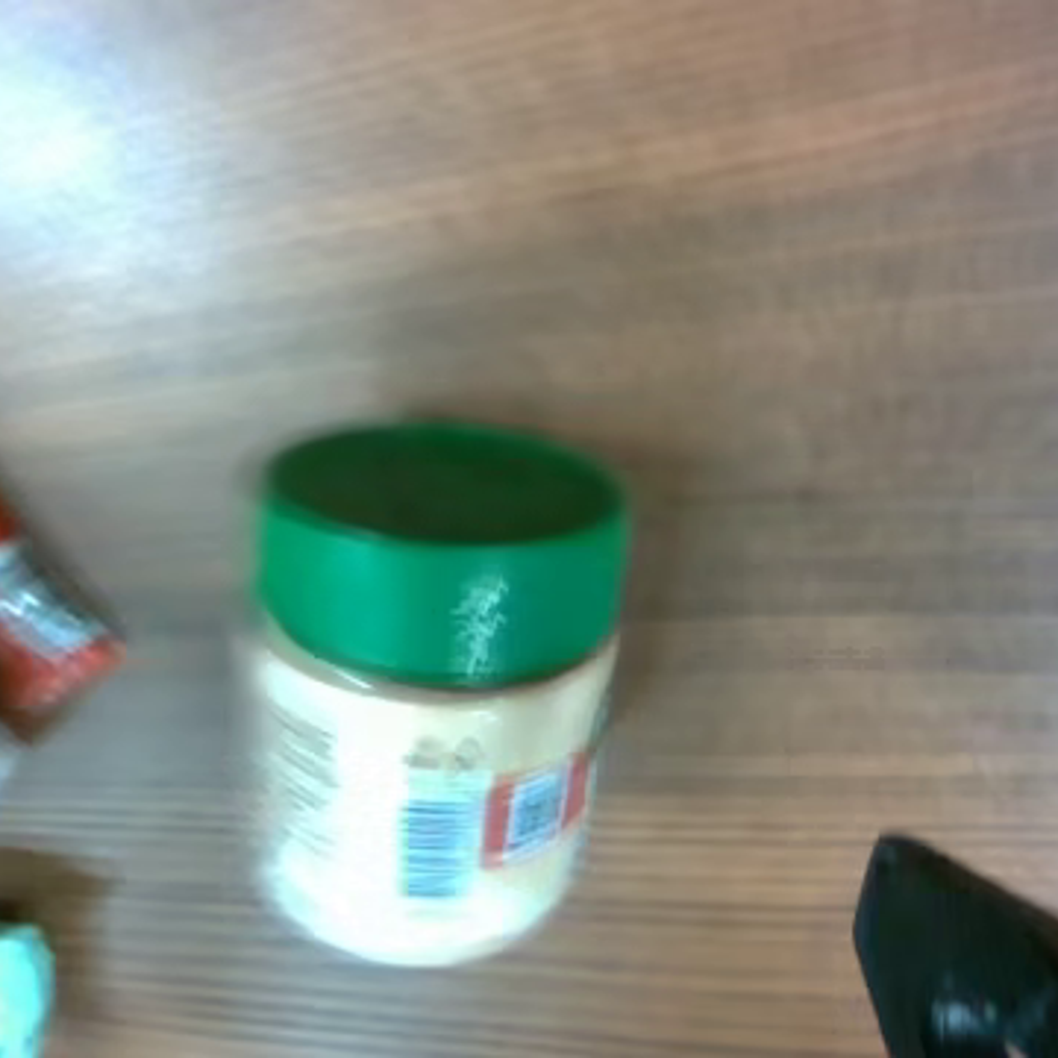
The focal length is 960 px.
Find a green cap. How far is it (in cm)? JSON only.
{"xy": [445, 527], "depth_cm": 14.9}
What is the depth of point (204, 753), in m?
0.26
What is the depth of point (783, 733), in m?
0.21
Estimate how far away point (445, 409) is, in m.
0.20
